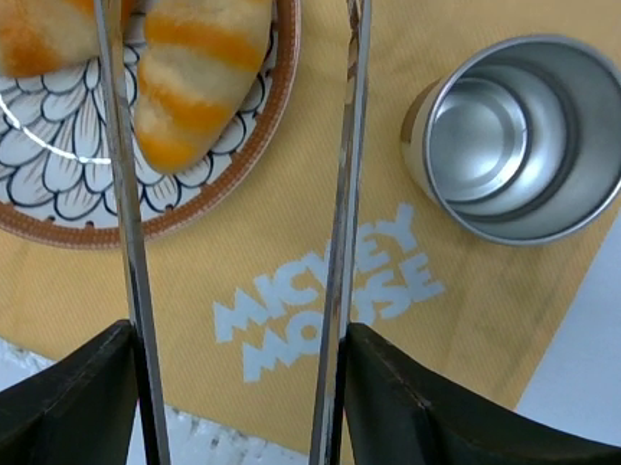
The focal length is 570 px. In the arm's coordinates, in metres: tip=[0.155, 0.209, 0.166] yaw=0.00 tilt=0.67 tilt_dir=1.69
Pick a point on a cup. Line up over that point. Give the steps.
Cup: at (517, 133)
Spot straight below the gripper: (271, 235)
Offset right in the picture ≈ 0.124 m
Offset up in the picture ≈ 0.053 m
Picture right, in the arm's axes = (cos(yaw), sin(yaw)) = (cos(0.00), sin(0.00)) = (1.000, 0.000)
Picture up, in the arm's axes = (-sin(yaw), cos(yaw)) = (0.000, 1.000)
Move = offset right × picture right + offset up × picture up = 0.124 × (1.000, 0.000) + 0.053 × (0.000, 1.000) = (0.124, 0.053) m
New position = tip + move = (0.155, 0.209) + (0.124, 0.053) = (0.279, 0.262) m
Length of the move = √(0.124² + 0.053²) = 0.135 m
Lined up already (within 0.02 m)? 0.135 ≥ 0.02, so no
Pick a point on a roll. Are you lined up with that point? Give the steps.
Roll: at (206, 39)
Spot straight below the gripper: (271, 235)
Offset right in the picture ≈ -0.024 m
Offset up in the picture ≈ 0.091 m
Picture right, in the arm's axes = (cos(yaw), sin(yaw)) = (cos(0.00), sin(0.00)) = (1.000, 0.000)
Picture up, in the arm's axes = (-sin(yaw), cos(yaw)) = (0.000, 1.000)
Move = offset right × picture right + offset up × picture up = -0.024 × (1.000, 0.000) + 0.091 × (0.000, 1.000) = (-0.024, 0.091) m
New position = tip + move = (0.155, 0.209) + (-0.024, 0.091) = (0.131, 0.300) m
Length of the move = √((-0.024)² + 0.091²) = 0.094 m
Lined up (within 0.02 m)? 0.094 ≥ 0.02, so no
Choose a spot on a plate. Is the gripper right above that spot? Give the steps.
Plate: at (58, 128)
Spot straight below the gripper: (271, 235)
Offset right in the picture ≈ -0.111 m
Offset up in the picture ≈ 0.057 m
Picture right, in the arm's axes = (cos(yaw), sin(yaw)) = (cos(0.00), sin(0.00)) = (1.000, 0.000)
Picture up, in the arm's axes = (-sin(yaw), cos(yaw)) = (0.000, 1.000)
Move = offset right × picture right + offset up × picture up = -0.111 × (1.000, 0.000) + 0.057 × (0.000, 1.000) = (-0.111, 0.057) m
New position = tip + move = (0.155, 0.209) + (-0.111, 0.057) = (0.044, 0.266) m
Length of the move = √((-0.111)² + 0.057²) = 0.125 m
Lined up (within 0.02 m)? 0.125 ≥ 0.02, so no
